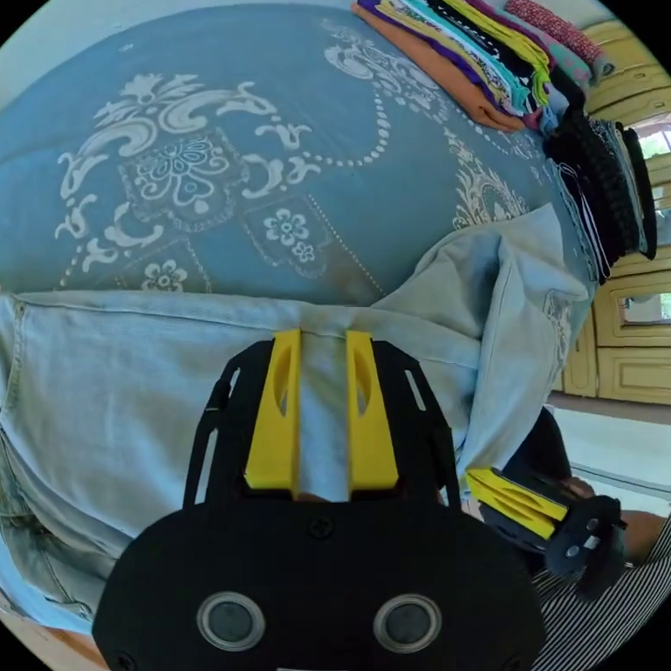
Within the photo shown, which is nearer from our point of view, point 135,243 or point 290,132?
point 135,243

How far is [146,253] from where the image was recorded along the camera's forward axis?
0.182 m

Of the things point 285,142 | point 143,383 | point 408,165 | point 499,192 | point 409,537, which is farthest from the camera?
point 499,192

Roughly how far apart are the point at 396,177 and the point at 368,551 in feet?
1.187

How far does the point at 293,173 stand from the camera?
0.238m

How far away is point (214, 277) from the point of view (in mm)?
203

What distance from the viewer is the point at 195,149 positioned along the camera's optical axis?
201 mm

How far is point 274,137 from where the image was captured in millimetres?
233

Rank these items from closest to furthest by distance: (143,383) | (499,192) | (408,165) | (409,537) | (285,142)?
(409,537)
(143,383)
(285,142)
(408,165)
(499,192)

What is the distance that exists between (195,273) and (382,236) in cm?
20.0

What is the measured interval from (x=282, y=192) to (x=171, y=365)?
0.204 meters

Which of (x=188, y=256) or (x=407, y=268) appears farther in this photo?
(x=407, y=268)

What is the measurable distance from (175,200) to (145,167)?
0.222 ft

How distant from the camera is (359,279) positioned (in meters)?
0.249

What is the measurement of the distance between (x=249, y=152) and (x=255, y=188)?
55 mm

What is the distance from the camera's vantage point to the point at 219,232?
0.680 feet

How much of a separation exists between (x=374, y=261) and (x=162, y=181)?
9.70 inches

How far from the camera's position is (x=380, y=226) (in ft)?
0.869

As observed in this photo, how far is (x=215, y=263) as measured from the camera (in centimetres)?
20.4

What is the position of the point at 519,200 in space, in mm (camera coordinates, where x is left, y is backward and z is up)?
(-410, -409, 299)

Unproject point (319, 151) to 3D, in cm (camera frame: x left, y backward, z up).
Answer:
(1.6, -25.2, 22.4)

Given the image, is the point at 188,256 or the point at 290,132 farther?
the point at 290,132

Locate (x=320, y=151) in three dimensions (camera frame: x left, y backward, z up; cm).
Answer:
(1.5, -25.2, 22.4)
